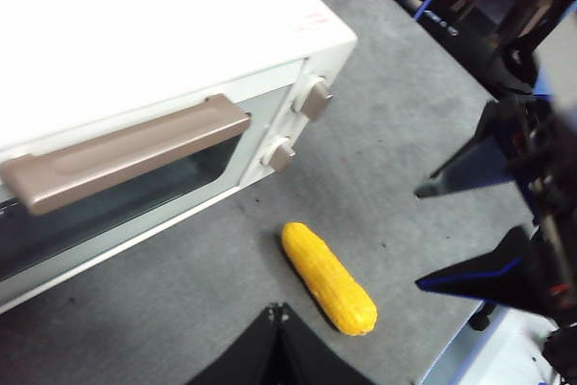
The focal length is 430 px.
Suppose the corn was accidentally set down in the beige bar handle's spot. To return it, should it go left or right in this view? Right.
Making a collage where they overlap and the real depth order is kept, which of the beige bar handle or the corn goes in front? The beige bar handle.
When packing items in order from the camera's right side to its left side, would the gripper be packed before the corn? No.
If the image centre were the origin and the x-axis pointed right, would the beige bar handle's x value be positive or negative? Negative.
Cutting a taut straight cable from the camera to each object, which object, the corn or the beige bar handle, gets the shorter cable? The beige bar handle.
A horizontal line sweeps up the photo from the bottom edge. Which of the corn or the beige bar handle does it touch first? The corn.
